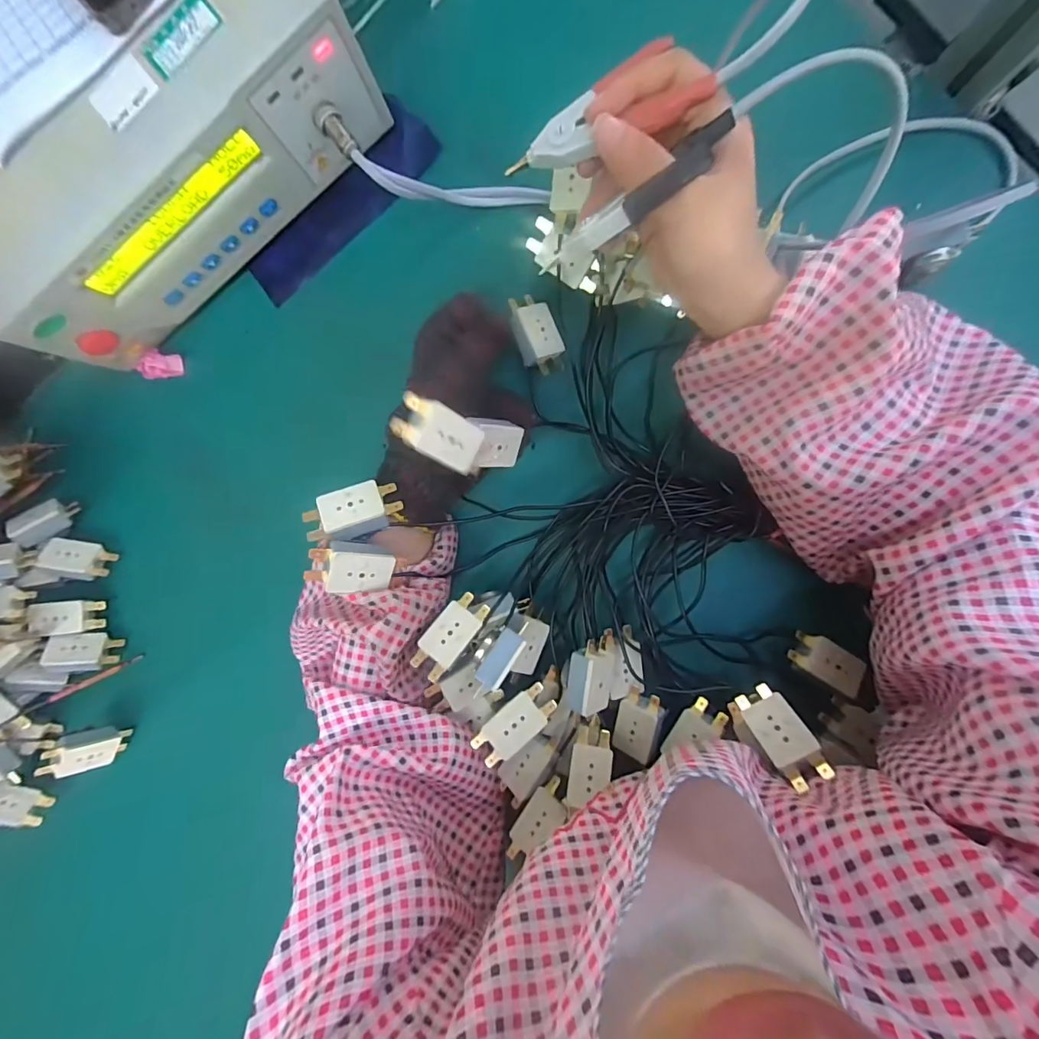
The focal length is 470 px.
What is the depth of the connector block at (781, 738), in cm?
27.9
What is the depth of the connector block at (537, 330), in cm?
34.6
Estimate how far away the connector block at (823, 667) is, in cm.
32.0
